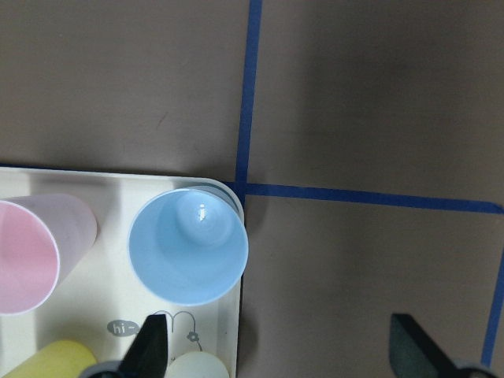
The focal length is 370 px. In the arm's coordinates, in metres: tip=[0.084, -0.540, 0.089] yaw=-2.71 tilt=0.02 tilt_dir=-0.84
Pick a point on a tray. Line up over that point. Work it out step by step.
Tray: at (98, 307)
Going straight down, the gripper lands at: (272, 254)
Offset right in the picture: about -0.132 m
Offset up in the picture: about -0.040 m
Picture right, in the arm's axes = (cos(yaw), sin(yaw)) = (cos(-2.71), sin(-2.71)) = (-0.908, -0.418)
Picture up, in the arm's axes = (-sin(yaw), cos(yaw)) = (0.418, -0.908)
Move = offset right * picture right + offset up * picture up = -0.132 * (-0.908, -0.418) + (-0.040) * (0.418, -0.908) = (0.103, 0.091) m
New position = tip + move = (0.084, -0.540) + (0.103, 0.091) = (0.187, -0.449) m
Distance to move = sqrt(0.103^2 + 0.091^2) = 0.137 m
Lined up to begin with (within 0.02 m)? 0.137 >= 0.02, so no
